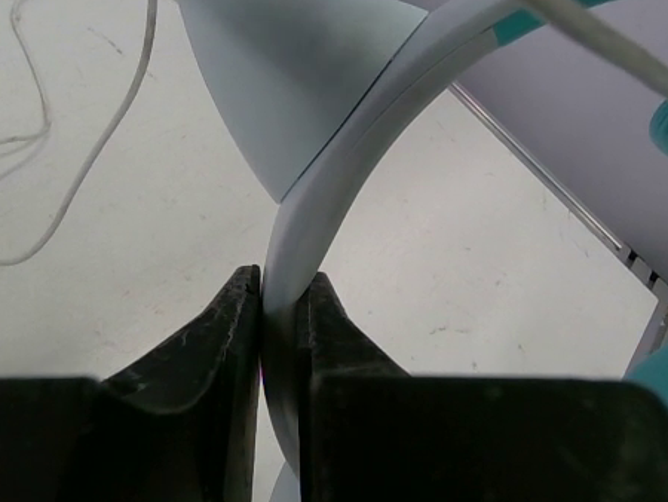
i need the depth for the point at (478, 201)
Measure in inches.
21.0 in
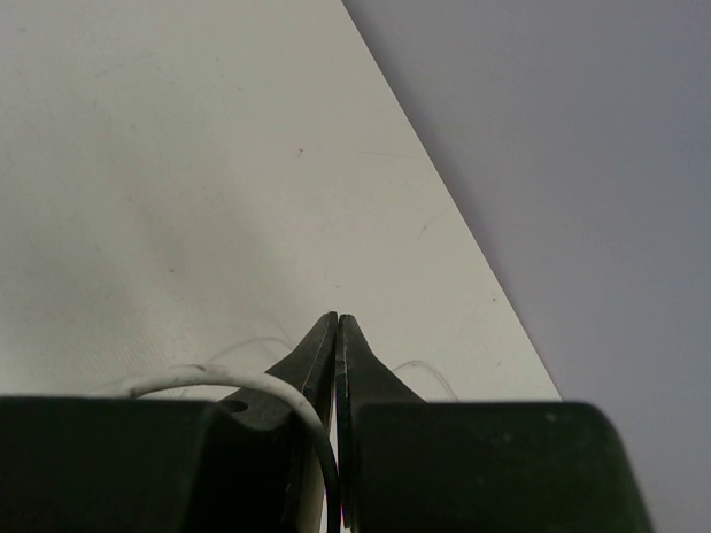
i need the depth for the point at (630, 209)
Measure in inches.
17.3 in
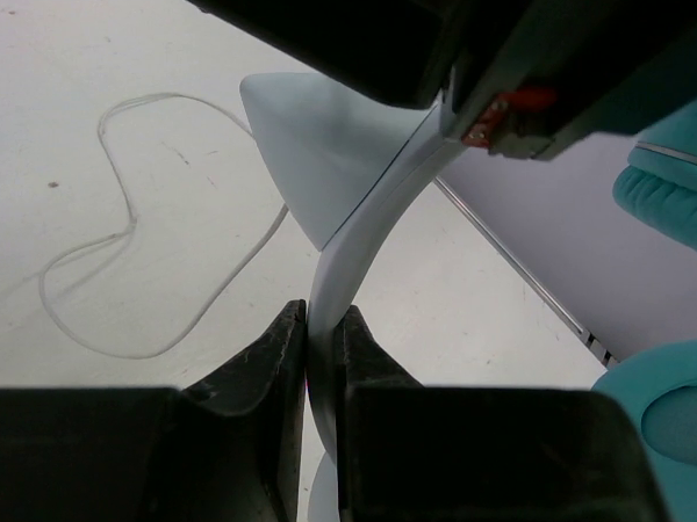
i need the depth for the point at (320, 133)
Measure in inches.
4.5 in
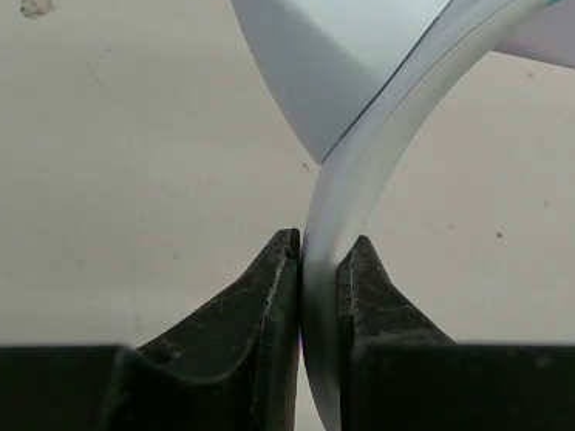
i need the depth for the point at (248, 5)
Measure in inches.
4.9 in
